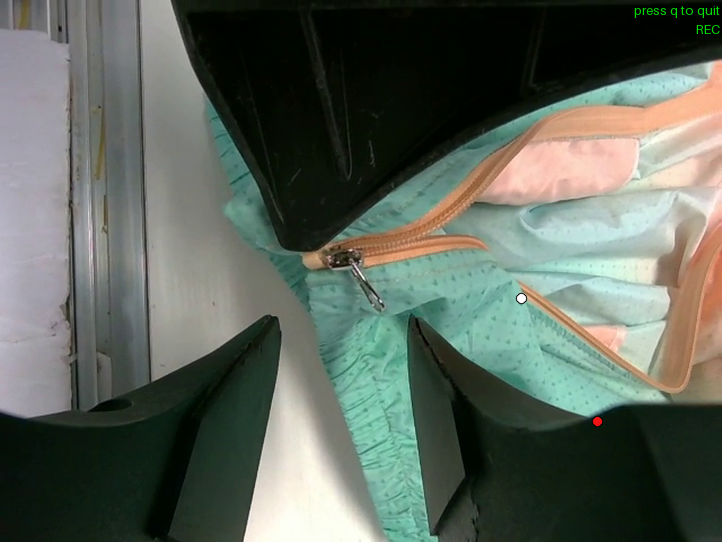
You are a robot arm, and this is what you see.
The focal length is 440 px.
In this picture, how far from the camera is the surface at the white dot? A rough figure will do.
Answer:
It's about 210 mm away.
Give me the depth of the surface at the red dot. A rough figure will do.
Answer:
The camera is 38 mm from the surface at the red dot.
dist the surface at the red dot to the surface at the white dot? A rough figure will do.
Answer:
I'd say 181 mm.
